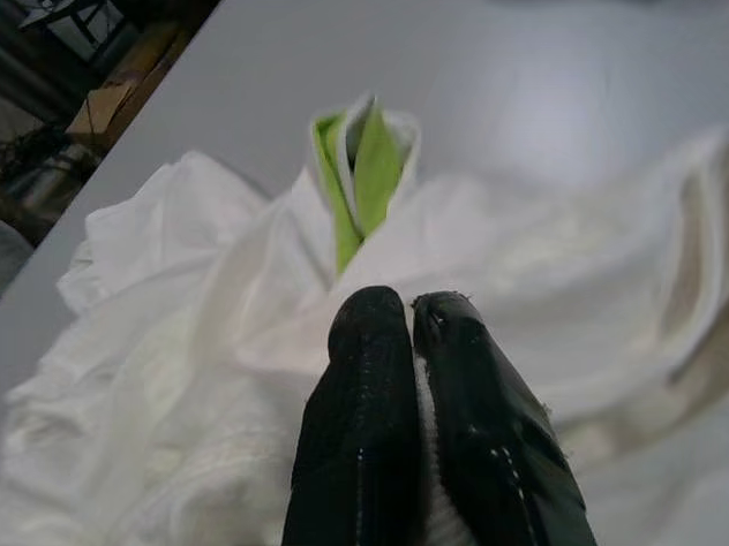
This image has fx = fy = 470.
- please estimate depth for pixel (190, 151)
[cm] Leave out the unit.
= 44.5
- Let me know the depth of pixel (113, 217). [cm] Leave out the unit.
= 39.5
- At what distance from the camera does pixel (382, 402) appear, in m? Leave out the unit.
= 0.062
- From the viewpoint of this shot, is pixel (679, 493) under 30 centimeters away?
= yep
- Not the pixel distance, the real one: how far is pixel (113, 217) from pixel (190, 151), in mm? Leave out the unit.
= 97
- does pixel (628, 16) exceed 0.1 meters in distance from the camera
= yep
